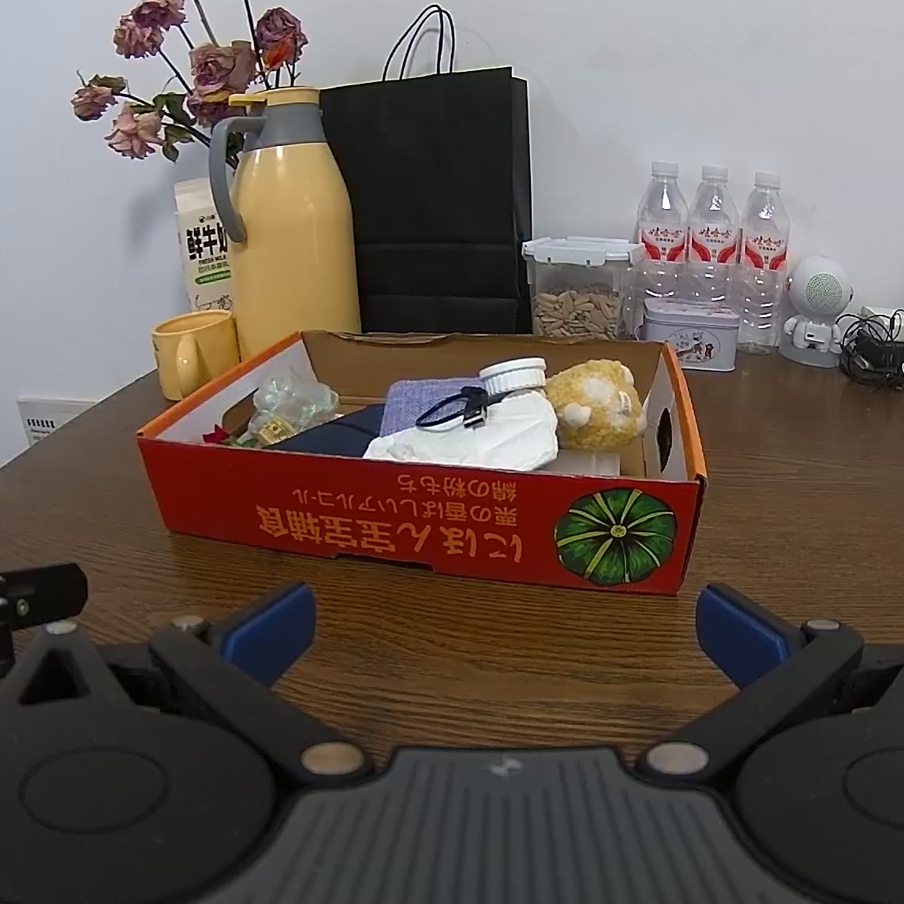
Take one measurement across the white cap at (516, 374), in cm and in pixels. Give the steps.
Physical size: about 3.9 cm
Opposite edges: (481, 380), (545, 370)
Size in pixels = sqrt((545 - 481)^2 + (380 - 370)^2) = 65 px
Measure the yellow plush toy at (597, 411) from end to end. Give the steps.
Physical size: about 5.4 cm
Opposite edges: (584, 362), (609, 452)
Size in pixels = sqrt((609 - 584)^2 + (452 - 362)^2) = 93 px
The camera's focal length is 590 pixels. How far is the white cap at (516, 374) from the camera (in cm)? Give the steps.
Depth = focal length * physical size / size in pixels = 590 * 3.9 / 65 = 35.4 cm
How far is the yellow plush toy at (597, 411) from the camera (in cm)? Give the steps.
Depth = focal length * physical size / size in pixels = 590 * 5.4 / 93 = 34.3 cm
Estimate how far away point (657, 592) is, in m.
0.292
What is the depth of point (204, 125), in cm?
61.7
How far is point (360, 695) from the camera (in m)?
0.236
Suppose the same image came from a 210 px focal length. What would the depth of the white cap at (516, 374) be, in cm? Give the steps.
Depth = focal length * physical size / size in pixels = 210 * 3.9 / 65 = 12.6 cm
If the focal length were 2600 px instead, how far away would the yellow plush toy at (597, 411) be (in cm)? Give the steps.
Depth = focal length * physical size / size in pixels = 2600 * 5.4 / 93 = 151.0 cm
